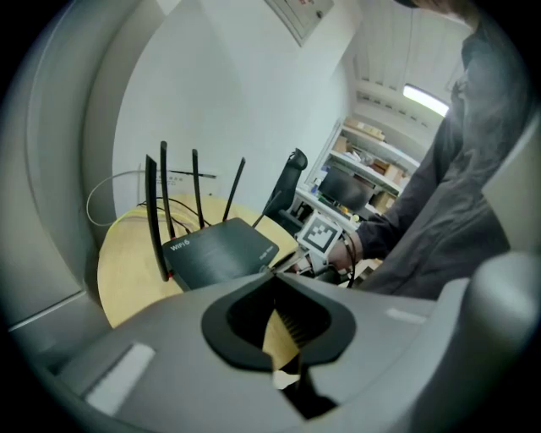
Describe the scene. A black device with upright antennas sits on a light wooden table against a pale wall, with the gripper's jaws in the foreground. A person in dark clothing stands on the right, near a square black-and-white marker. Behind them are a dark chair, a monitor and shelves holding boxes.
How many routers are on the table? There is one router on the table.
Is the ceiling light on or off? On.
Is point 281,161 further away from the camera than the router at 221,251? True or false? True
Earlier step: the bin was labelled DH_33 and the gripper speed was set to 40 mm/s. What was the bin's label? The bin was labelled DH_33.
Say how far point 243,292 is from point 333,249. Roughly 203 mm
